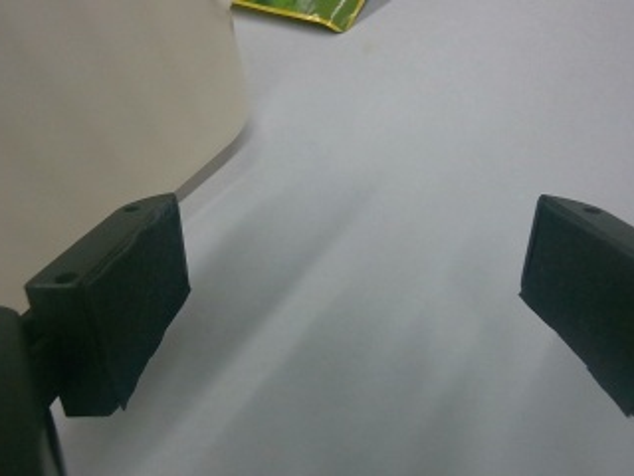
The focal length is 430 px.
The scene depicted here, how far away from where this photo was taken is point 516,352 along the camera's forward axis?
0.391ft

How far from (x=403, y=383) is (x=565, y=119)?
0.123 metres

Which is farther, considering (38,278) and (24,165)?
(24,165)

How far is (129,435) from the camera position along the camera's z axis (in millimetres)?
117

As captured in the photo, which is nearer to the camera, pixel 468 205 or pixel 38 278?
pixel 38 278

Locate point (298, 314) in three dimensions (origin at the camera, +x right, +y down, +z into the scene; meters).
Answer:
(-0.006, 0.023, 0.131)

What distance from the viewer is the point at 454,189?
15.2 centimetres

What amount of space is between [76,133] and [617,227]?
12.2 cm

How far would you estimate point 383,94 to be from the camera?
7.17 inches

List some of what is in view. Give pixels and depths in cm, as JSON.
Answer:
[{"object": "tray wall", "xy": [58, 119], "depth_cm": 10.2}]

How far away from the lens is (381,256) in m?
0.140

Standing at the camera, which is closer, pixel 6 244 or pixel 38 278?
pixel 38 278

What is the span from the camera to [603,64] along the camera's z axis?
0.180 meters

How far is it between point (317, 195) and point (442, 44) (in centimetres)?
10.3

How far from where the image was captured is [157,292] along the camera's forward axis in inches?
3.41

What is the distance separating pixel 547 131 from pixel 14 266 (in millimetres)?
182

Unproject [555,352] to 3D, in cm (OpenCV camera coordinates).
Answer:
(6.7, 3.2, 11.8)

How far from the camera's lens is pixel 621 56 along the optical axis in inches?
7.16
